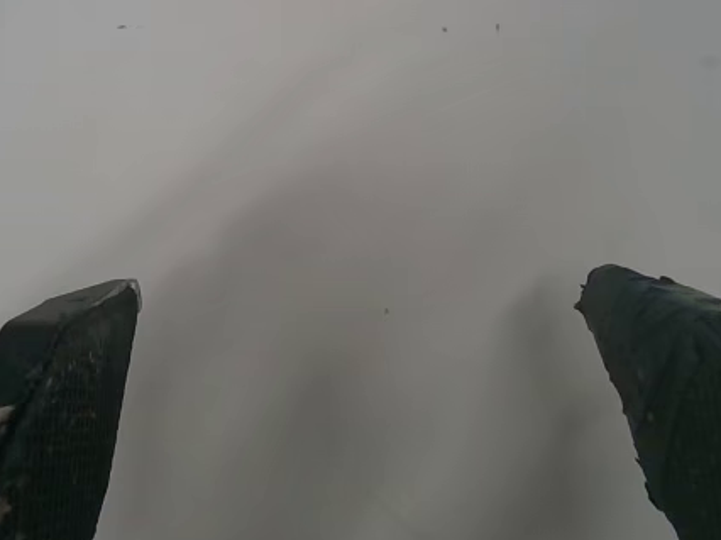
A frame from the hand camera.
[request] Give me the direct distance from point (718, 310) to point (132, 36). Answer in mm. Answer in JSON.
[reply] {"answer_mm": 122}
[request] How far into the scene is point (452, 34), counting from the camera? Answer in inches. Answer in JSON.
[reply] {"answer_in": 5.5}
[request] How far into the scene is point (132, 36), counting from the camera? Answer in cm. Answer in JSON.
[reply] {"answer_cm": 13.9}
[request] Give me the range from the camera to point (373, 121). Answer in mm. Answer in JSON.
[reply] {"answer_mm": 136}
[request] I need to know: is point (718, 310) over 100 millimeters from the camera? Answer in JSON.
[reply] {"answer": false}
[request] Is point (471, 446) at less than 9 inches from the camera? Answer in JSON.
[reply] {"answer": true}
